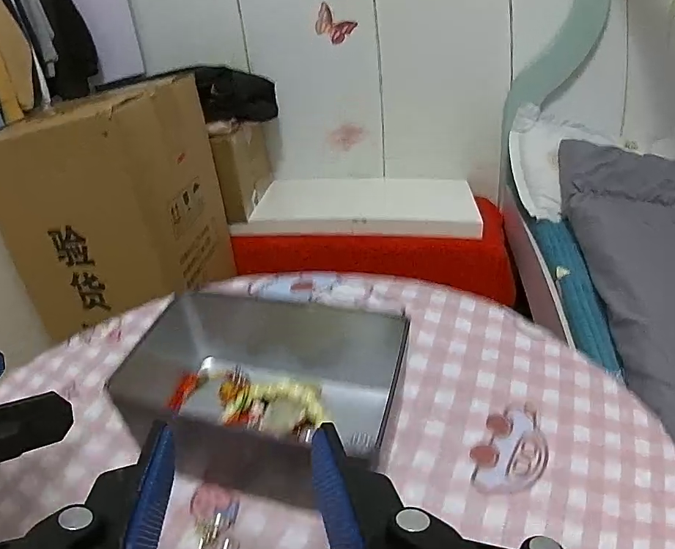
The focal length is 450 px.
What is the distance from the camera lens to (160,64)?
4.131ft

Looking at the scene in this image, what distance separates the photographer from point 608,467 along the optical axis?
0.723ft

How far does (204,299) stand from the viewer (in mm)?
271

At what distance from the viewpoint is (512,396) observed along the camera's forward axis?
0.273m

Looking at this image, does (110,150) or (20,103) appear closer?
(110,150)

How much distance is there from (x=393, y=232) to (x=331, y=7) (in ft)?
2.171

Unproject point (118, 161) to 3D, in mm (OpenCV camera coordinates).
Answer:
(-369, -204, 706)

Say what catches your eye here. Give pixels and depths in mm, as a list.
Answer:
- earrings (216, 537): 198 mm

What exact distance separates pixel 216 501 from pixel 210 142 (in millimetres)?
995

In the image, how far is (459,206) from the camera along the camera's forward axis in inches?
47.48

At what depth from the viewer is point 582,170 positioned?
0.992 m

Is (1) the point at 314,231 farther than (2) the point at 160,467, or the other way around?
(1) the point at 314,231

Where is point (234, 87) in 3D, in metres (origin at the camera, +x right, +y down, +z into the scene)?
(-0.237, -0.474, 1.057)

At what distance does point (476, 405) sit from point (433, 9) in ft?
3.898

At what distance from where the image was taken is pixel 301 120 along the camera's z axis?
134.2 centimetres

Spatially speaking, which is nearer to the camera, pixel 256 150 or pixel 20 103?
pixel 20 103

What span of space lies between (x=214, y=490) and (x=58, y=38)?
4.332 feet

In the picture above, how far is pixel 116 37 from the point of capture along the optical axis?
1148 mm
